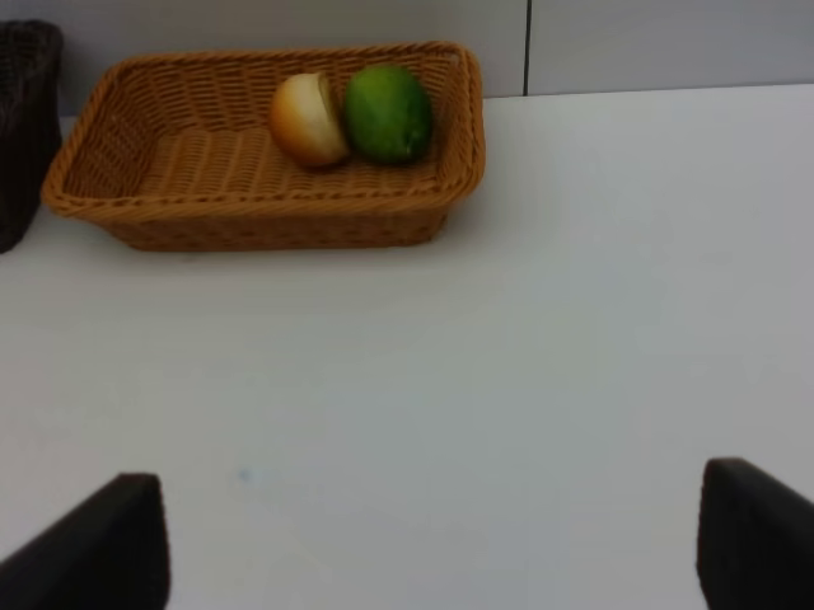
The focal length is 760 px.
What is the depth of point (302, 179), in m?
0.56
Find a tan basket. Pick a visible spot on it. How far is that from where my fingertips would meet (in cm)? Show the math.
Where the fingertips would meet: at (434, 506), depth ≈ 12.0 cm
Tan basket: at (253, 216), depth ≈ 46.3 cm
Ahead = object depth - fingertip depth = 46.3 - 12.0 = 34.3 cm
Right of the fingertips ≈ -9.6 cm
Down from the fingertips ≈ -8.7 cm
Straight-line distance = √(ahead² + right² + down²) = √(34.3² + (-9.6)² + (-8.7)²) = 36.7 cm
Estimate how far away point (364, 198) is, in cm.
45.7
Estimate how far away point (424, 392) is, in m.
0.43
